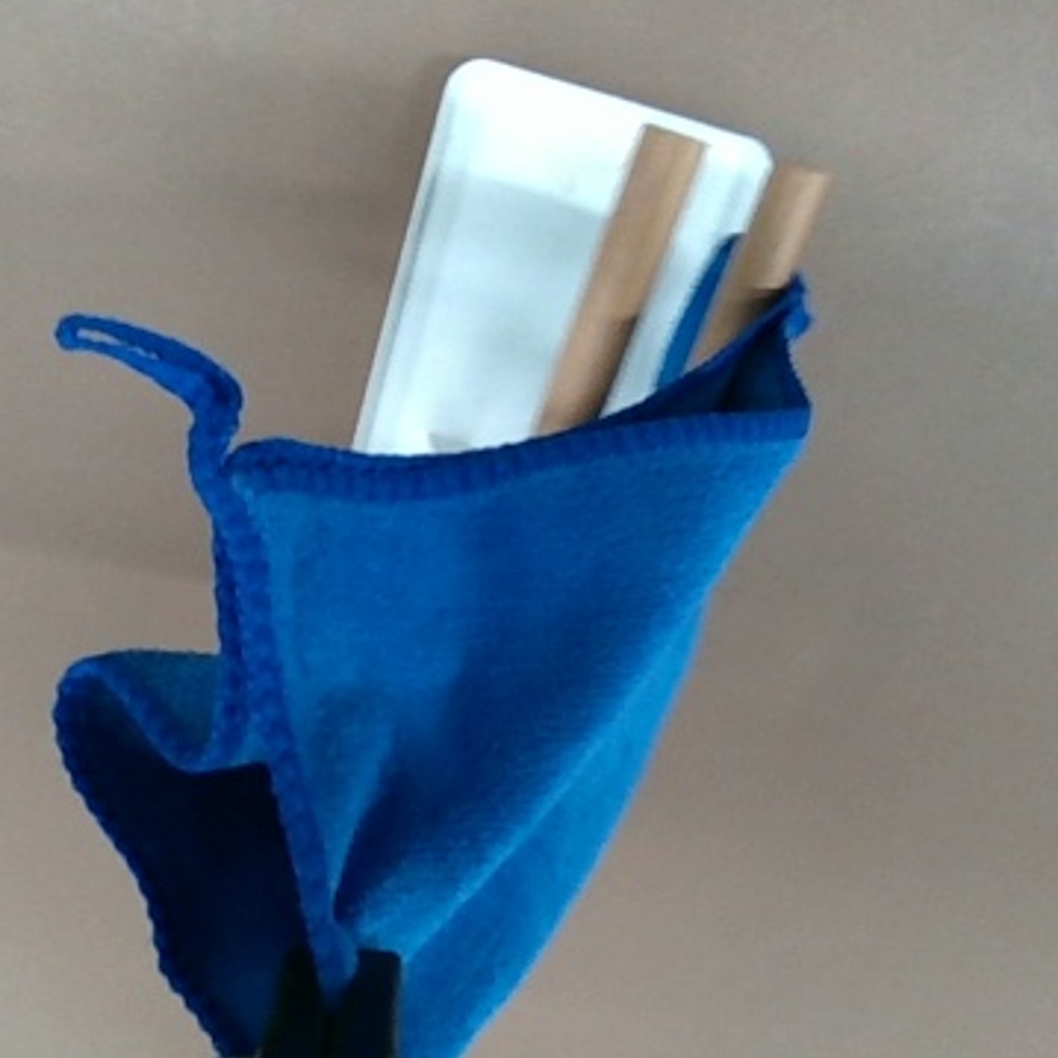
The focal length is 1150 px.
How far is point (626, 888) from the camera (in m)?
0.504
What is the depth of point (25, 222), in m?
0.359
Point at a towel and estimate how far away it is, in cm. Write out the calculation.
Location: (396, 764)
Opposite edges: (59, 690), (683, 671)
Apparent size = sqrt((683 - 59)^2 + (690 - 671)^2) = 624 px
Actual size: about 9.0 cm
Distance = focal length * actual size / apparent size = 1150 * 9.0 / 624 = 16.6 cm
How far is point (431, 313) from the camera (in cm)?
37.4
